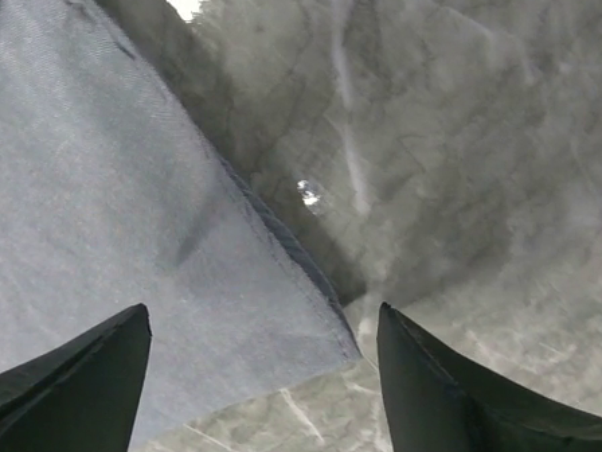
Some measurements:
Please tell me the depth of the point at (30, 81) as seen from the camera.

13.1 centimeters

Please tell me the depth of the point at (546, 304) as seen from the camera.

14.7 centimeters

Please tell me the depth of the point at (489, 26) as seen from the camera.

11.0 centimeters

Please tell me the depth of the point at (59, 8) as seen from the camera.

12.0 centimeters

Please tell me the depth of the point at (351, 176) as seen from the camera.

13.4 centimeters

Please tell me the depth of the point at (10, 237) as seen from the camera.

16.1 centimeters

